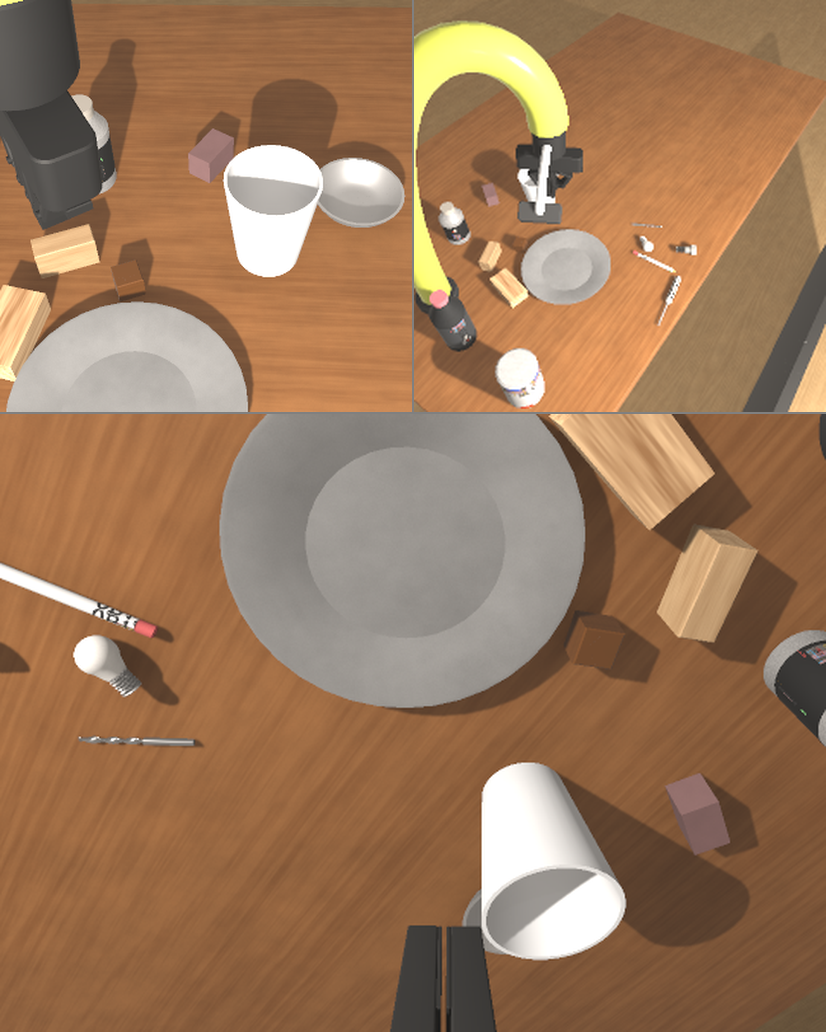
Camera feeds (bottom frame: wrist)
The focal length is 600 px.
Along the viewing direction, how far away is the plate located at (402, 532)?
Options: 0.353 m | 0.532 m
0.353 m
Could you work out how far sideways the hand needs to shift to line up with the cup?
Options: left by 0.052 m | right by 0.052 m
right by 0.052 m
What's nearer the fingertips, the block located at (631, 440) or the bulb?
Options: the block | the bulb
the block
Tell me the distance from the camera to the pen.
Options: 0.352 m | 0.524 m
0.352 m
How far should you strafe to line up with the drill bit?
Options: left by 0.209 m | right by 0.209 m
left by 0.209 m
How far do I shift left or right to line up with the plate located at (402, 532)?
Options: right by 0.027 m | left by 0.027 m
left by 0.027 m
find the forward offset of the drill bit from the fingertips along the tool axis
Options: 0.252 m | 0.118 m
0.252 m
